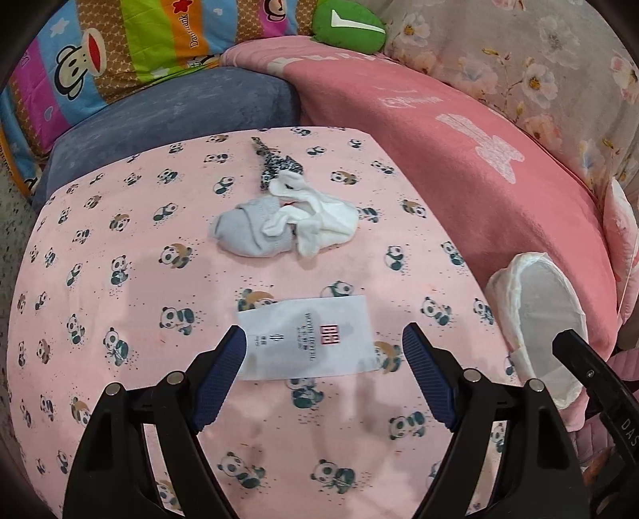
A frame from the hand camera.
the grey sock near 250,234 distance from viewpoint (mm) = 201
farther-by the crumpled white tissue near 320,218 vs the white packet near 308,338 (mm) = 30
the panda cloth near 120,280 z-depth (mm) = 185
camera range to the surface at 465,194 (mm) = 387
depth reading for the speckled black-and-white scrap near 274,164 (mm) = 282
